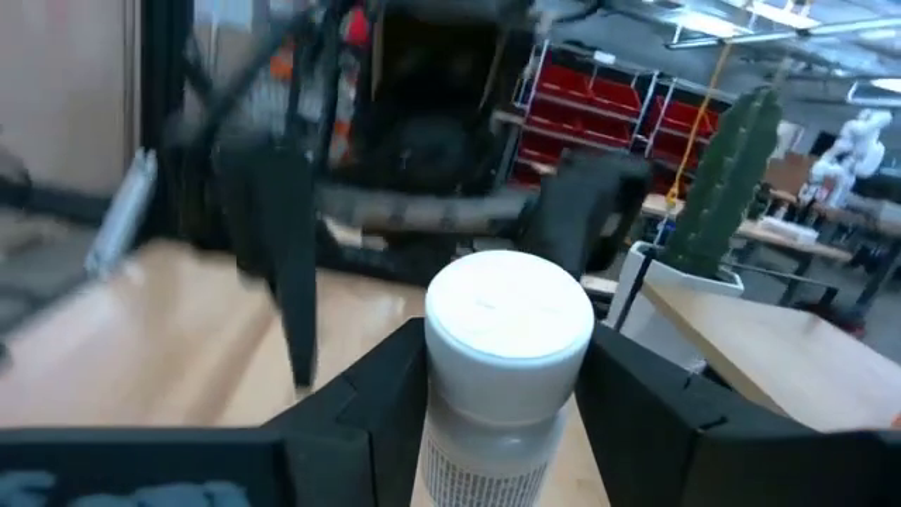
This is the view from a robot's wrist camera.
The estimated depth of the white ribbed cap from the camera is 9.1 centimetres.
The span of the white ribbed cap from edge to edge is 3.1 centimetres.
